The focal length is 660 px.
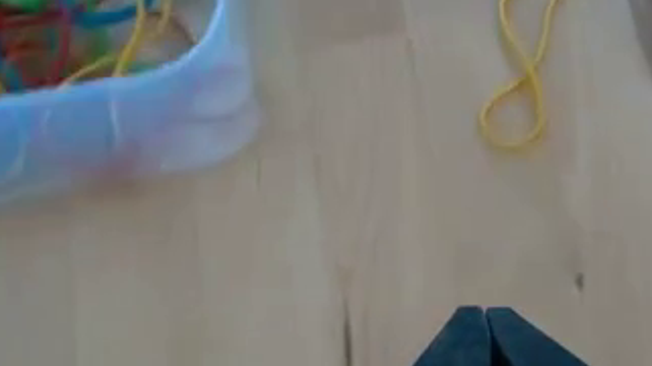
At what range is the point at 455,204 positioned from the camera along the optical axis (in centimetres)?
24.6

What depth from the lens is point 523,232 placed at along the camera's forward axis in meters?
0.239

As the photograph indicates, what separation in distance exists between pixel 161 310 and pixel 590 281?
0.516 feet

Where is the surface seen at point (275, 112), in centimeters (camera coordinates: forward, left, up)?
(26.8, 1.9, 2.7)

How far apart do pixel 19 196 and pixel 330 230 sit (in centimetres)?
12.1

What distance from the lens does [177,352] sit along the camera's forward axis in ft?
0.789

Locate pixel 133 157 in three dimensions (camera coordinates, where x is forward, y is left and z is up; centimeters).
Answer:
(25.9, 7.1, 0.9)

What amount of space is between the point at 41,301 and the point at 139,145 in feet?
0.226

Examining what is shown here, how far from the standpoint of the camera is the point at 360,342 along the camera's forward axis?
0.765 feet

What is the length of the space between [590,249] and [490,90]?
0.074m

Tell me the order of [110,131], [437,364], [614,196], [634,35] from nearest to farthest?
[437,364]
[110,131]
[614,196]
[634,35]

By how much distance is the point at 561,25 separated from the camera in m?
0.266

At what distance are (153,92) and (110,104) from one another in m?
0.014

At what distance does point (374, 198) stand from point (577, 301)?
0.277ft

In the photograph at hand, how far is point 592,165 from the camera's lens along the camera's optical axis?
9.63 inches

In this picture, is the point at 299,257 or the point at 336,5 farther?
the point at 336,5

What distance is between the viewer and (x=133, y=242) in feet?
0.842

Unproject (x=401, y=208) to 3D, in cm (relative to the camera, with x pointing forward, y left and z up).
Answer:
(24.8, -2.9, -1.0)

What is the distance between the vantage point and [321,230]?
0.249 metres

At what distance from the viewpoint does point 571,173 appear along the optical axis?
244mm

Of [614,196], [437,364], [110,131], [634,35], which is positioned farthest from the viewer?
[634,35]

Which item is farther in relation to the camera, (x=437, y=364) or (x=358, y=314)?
(x=358, y=314)

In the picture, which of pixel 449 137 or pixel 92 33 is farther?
pixel 92 33
